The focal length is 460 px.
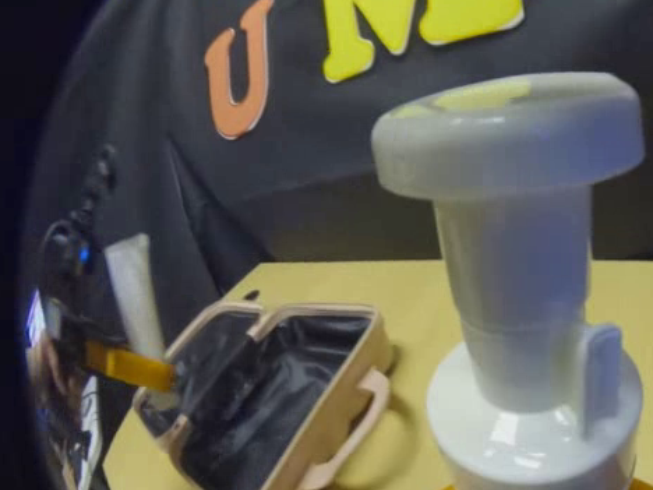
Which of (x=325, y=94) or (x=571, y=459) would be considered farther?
(x=325, y=94)

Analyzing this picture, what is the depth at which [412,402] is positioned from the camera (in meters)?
0.482

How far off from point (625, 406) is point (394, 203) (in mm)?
774

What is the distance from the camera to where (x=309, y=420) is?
41.2 centimetres

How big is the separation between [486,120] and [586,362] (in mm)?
47

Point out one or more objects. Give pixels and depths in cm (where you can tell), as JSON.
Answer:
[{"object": "pump bottle", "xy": [528, 341], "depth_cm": 6.4}, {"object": "small nozzle", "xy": [602, 372]}, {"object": "open suitcase", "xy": [272, 419]}, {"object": "tube", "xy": [134, 293]}]

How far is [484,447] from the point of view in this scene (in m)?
0.074

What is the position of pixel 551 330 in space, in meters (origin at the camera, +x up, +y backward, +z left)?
(-0.014, -0.063, -0.034)

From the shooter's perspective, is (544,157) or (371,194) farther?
(371,194)

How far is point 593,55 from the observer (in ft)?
1.610

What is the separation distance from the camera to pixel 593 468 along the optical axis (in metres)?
0.062

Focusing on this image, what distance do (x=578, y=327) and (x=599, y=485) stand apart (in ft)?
0.129

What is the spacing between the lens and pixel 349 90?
0.765 m

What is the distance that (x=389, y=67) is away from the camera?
0.696 m

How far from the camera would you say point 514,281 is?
61 mm

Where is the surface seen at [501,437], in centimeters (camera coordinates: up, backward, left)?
(-4.0, -7.3, -3.0)

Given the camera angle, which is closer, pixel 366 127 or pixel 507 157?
pixel 507 157
